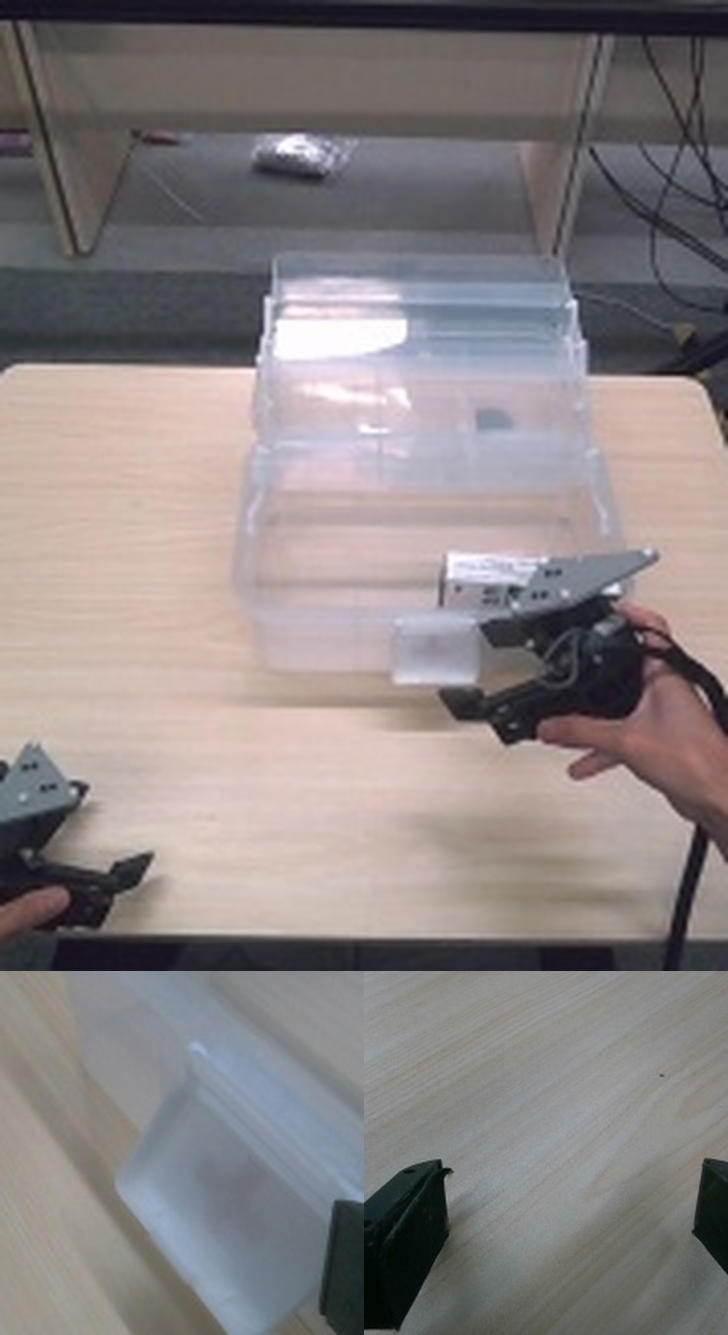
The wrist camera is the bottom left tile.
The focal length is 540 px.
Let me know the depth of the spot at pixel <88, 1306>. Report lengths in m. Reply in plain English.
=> The camera is separated from the spot at pixel <88, 1306> by 0.209 m.
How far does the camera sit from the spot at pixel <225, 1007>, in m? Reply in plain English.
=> The camera sees the spot at pixel <225, 1007> at a depth of 0.304 m.
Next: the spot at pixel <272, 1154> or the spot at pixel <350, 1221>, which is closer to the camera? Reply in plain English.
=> Of the spot at pixel <272, 1154> and the spot at pixel <350, 1221>, the shallower in depth is the spot at pixel <350, 1221>.
